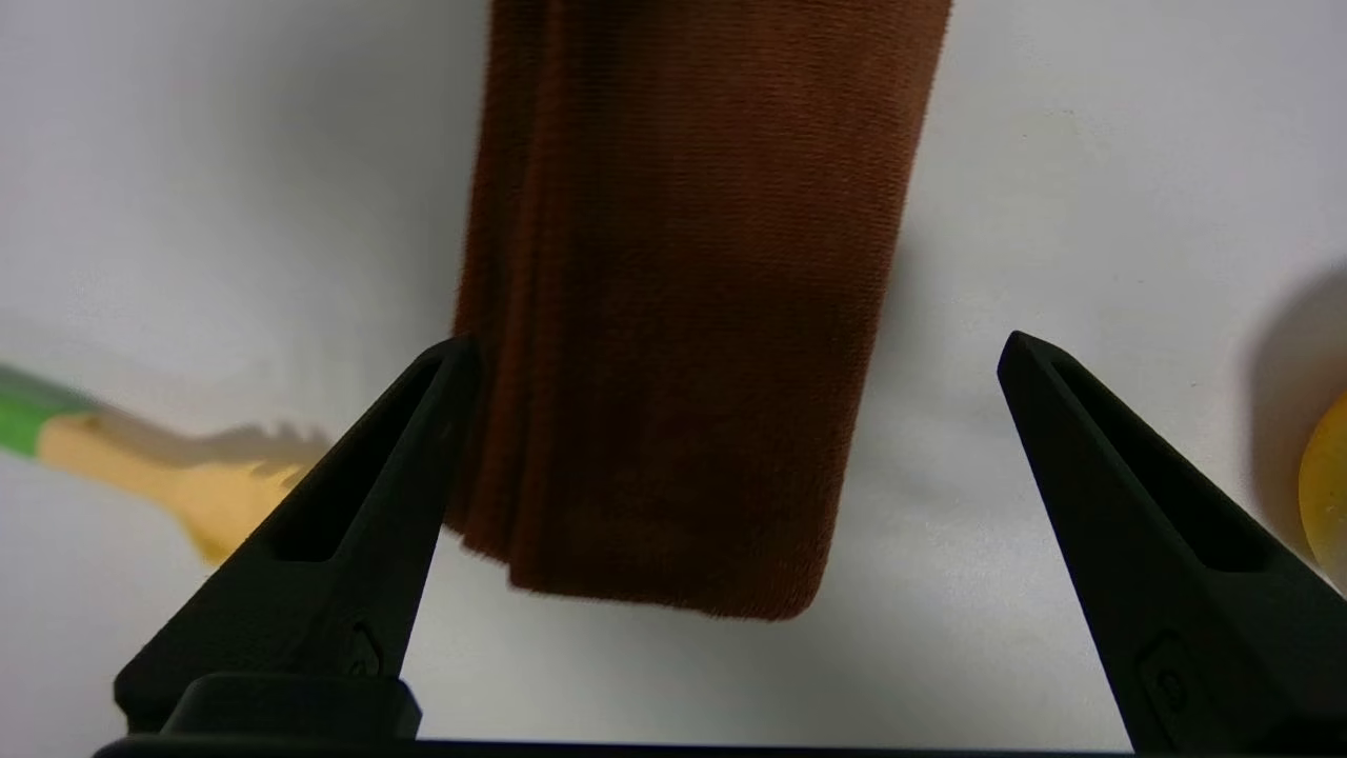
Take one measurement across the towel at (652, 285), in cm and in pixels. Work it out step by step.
Actual size ~ 10.2 cm
Opposite edges: (464, 263), (879, 313)
Size in pixels = sqrt((879 - 464)**2 + (313 - 263)**2) = 418 px
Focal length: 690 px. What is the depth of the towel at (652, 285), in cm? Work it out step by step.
Depth = focal length * actual size / size in pixels = 690 * 10.2 / 418 = 16.8 cm
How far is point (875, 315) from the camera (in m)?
0.164
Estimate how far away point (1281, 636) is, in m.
0.070
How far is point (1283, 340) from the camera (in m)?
0.171
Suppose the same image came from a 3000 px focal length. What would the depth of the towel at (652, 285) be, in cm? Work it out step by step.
Depth = focal length * actual size / size in pixels = 3000 * 10.2 / 418 = 73.2 cm
